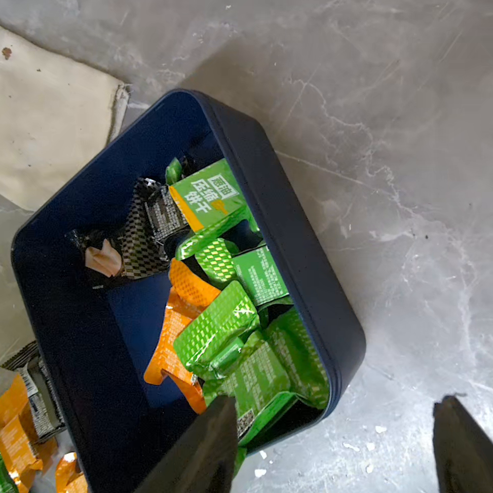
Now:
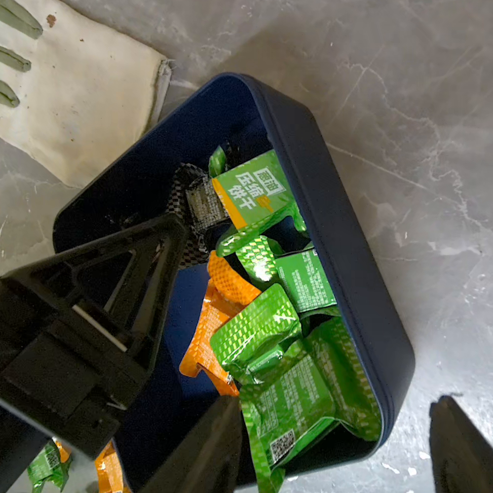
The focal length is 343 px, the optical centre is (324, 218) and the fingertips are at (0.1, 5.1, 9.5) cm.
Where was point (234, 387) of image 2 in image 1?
[198, 387]
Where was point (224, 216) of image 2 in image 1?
[183, 223]
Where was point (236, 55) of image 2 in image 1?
[190, 78]
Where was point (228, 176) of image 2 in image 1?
[184, 184]
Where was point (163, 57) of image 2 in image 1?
[121, 82]
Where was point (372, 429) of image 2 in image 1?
[325, 399]
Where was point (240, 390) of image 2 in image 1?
[203, 386]
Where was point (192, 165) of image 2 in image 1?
[150, 180]
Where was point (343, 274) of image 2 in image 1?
[292, 260]
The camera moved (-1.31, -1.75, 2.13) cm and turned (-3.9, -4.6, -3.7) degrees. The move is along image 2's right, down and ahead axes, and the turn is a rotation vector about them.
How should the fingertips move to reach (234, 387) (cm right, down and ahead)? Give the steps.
In image 1: (198, 387)
Lens distortion: small
With the camera's turn undone = (198, 387) rotated by (3.9, 4.6, 3.7) degrees = (222, 348)
Shift in y = 348 - 387 = -39 px
Pixels from centre = 348 - 218 = 130 px
Depth = (focal length * move down - pixels from centre * move ahead) / shift = (343 * (-1.75) - 130 * 2.13) / (-39) = (-600.25 - 276.9) / (-39) = -877.15 / (-39) = 22.5 cm
Right of the camera ≈ -5.9 cm
Down from the camera ≈ 10.4 cm
Offset = (right, down, depth) - fingertips = (-5.9, 10.4, 22.5) - (0.1, 5.1, 9.5) = (-6.0, 5.3, 13.0) cm
Between the fingers? no
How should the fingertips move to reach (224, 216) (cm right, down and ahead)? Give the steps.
In image 1: (183, 223)
Lens distortion: small
With the camera's turn undone = (183, 223) rotated by (3.9, 4.6, 3.7) degrees = (215, 192)
Shift in y = 192 - 216 = -24 px
Pixels from centre = 192 - 218 = -26 px
Depth = (focal length * move down - pixels from centre * move ahead) / shift = (343 * (-1.75) - (-26) * 2.13) / (-24) = (-600.25 - (-55.38)) / (-24) = -544.87 / (-24) = 22.7 cm
Right of the camera = (x - centre x) * depth / focal length = (224 - 324) * 22.7 / 343 = -6.6 cm
Down from the camera = (y - centre y) * depth / focal length = (216 - 218) * 22.7 / 343 = -0.1 cm
Offset = (right, down, depth) - fingertips = (-6.6, -0.1, 22.7) - (0.1, 5.1, 9.5) = (-6.7, -5.2, 13.2) cm
Between the fingers? no
